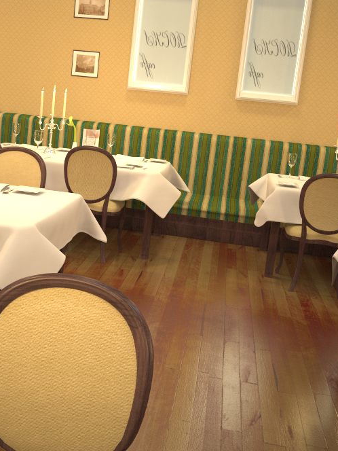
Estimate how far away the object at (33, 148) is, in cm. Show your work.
Edge pixels: (16, 146), (45, 149)
True size ≈ 29.7 cm
Size in the image = √((45 - 16)² + (149 - 146)²) = 29 px
Focal length ≈ 600 px
Distance from the camera = focal length · true size / size in the image = 600 · 29.7 / 29 = 614.5 cm
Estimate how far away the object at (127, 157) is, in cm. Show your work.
Edge pixels: (114, 157), (144, 158)
True size ≈ 29.2 cm
Size in the image = √((144 - 114)² + (158 - 157)²) = 30 px
Distance from the camera = focal length · true size / size in the image = 600 · 29.2 / 30 = 584.0 cm
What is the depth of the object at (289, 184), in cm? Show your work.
Edge pixels: (278, 182), (298, 185)
True size ≈ 16.9 cm
Size in the image = √((298 - 278)² + (185 - 182)²) = 20 px
Distance from the camera = focal length · true size / size in the image = 600 · 16.9 / 20 = 507.0 cm
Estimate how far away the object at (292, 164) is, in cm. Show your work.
Edge pixels: (292, 152), (290, 178)
True size ≈ 23.7 cm
Size in the image = √((292 - 290)² + (178 - 152)²) = 26 px
Distance from the camera = focal length · true size / size in the image = 600 · 23.7 / 26 = 546.9 cm
